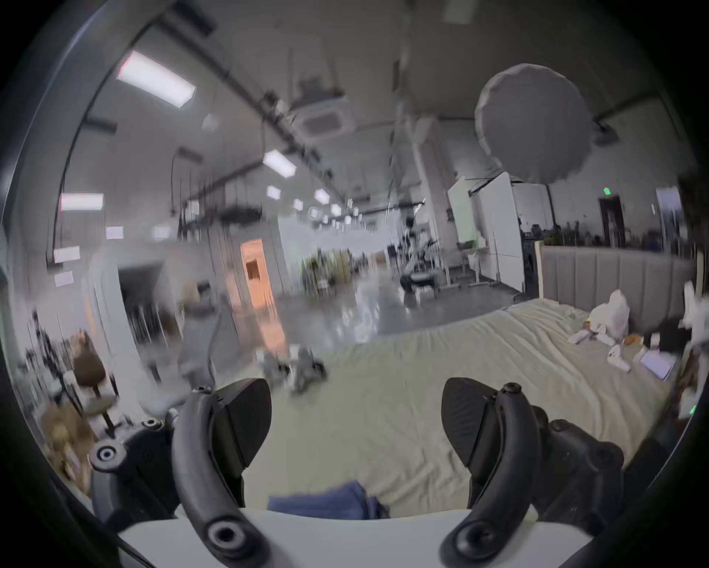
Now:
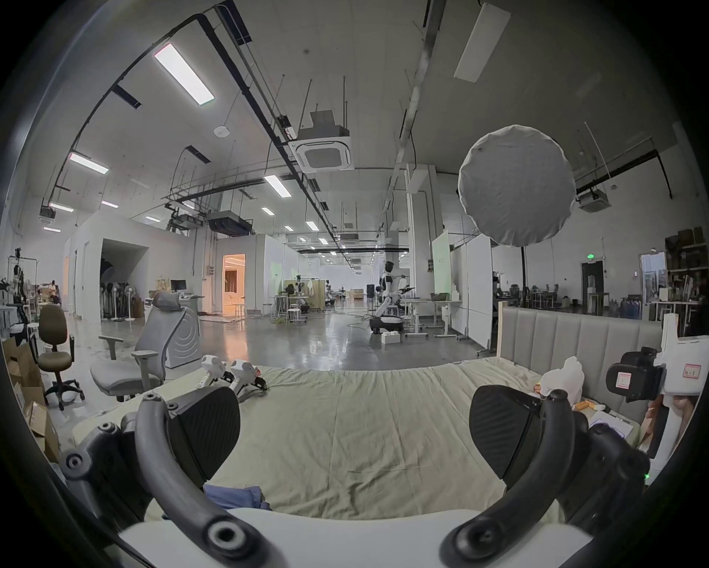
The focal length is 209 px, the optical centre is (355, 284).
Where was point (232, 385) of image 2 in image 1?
[289, 376]
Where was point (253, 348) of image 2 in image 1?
[289, 332]
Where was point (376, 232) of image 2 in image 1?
[387, 191]
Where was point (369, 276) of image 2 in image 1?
[388, 236]
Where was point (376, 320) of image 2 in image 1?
[406, 279]
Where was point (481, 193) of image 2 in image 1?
[501, 134]
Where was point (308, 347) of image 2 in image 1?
[342, 318]
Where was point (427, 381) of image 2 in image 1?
[483, 332]
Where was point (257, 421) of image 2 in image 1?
[328, 407]
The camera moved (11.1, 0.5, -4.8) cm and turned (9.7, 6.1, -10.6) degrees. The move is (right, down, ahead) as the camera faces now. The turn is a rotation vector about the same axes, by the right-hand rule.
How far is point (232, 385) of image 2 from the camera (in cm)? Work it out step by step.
Same point in image 1: (289, 376)
Lens distortion: too large to triangulate
Depth ≈ 76.3 cm
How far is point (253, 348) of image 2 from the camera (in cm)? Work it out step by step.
Same point in image 1: (289, 332)
Lens distortion: too large to triangulate
Depth ≈ 326.4 cm
